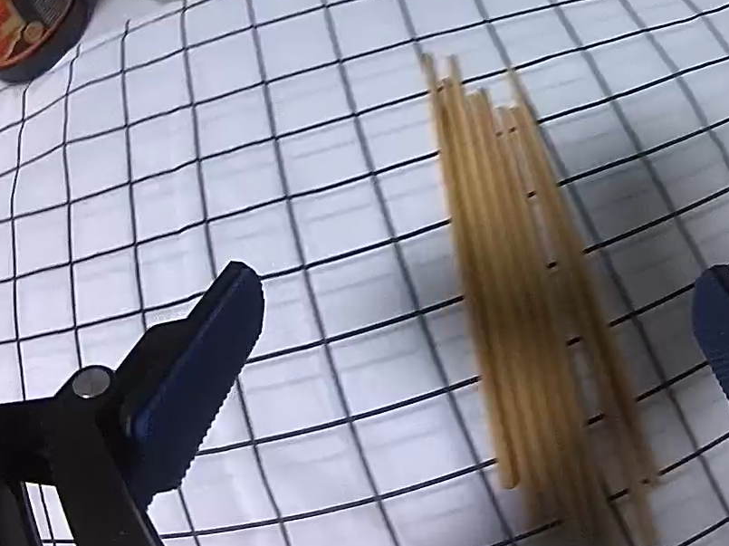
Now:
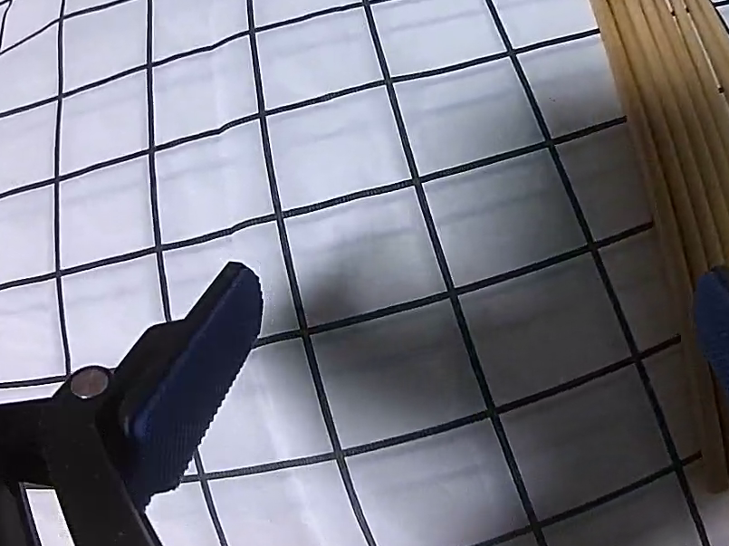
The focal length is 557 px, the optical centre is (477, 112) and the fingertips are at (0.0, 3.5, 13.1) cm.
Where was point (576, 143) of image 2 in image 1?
[414, 239]
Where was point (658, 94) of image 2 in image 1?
[477, 201]
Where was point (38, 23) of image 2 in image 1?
[47, 145]
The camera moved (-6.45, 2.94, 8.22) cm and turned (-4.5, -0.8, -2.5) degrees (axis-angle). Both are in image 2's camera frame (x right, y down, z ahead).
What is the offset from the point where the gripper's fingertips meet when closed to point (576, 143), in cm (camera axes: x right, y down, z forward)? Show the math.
Same point in image 1: (414, 239)
Lens distortion: small
With the camera's turn undone = (414, 239) rotated by (4.5, 0.8, 2.5) degrees = (418, 191)
Disparity in x = 418 − 576 = -158 px
Pixels from centre = 418 − 477 = -59 px
Depth = (focal length × move right − pixels from centre × move ahead) ÷ disparity = (557 × (-6.45) − (-59) × 8.22) ÷ (-158) = (-3592.65 − (-484.98)) ÷ (-158) = -3107.67 ÷ (-158) = 19.7 cm
Right of the camera = (x − centre x) × depth ÷ focal length = (576 − 477) × 19.7 ÷ 557 = 3.5 cm
Down from the camera = (y − centre y) × depth ÷ focal length = (143 − 112) × 19.7 ÷ 557 = 1.1 cm
Offset = (right, down, depth) − fingertips = (3.5, 1.1, 19.7) − (0.0, 3.5, 13.1) = (3.5, -2.4, 6.6) cm
Would the fingertips close on that exact spot? no
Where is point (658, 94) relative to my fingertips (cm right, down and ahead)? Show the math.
Same point in image 1: (477, 201)
Lens distortion: small
With the camera's turn undone = (477, 201) rotated by (4.5, 0.8, 2.5) degrees = (482, 157)
Disparity in x = 482 − 658 = -176 px
Pixels from centre = 482 − 477 = 5 px
Depth = (focal length × move right − pixels from centre × move ahead) ÷ disparity = (557 × (-6.45) − 5 × 8.22) ÷ (-176) = (-3592.65 − 41.1) ÷ (-176) = -3633.75 ÷ (-176) = 20.6 cm
Right of the camera ≈ 7.0 cm
Down from the camera ≈ -0.7 cm
Offset = (right, down, depth) − fingertips = (7.0, -0.7, 20.6) − (0.0, 3.5, 13.1) = (7.0, -4.2, 7.5) cm
Would the fingertips close on that exact spot? no
